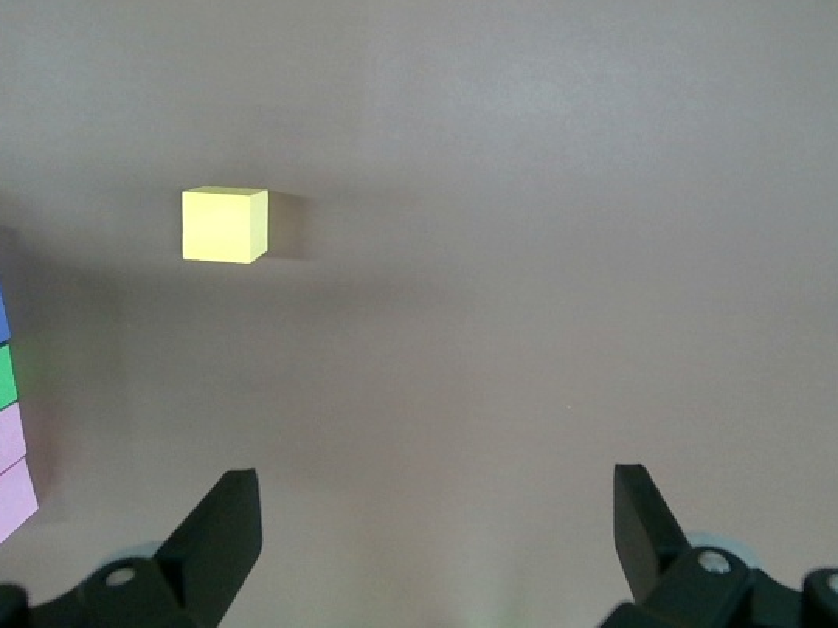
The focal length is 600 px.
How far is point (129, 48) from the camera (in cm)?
56.1
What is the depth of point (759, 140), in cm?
61.3
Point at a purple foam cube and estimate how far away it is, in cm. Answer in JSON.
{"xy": [5, 503], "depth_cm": 60.1}
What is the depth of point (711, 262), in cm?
63.6
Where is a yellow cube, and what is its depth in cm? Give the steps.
Position in the image: (227, 220)
Opposite edges: (183, 224), (267, 224)
Span in pixels = 267 − 183 = 84 px
Actual span ≈ 7.4 cm
Depth = focal length × actual span / span in pixels = 600 × 7.4 / 84 = 52.9 cm
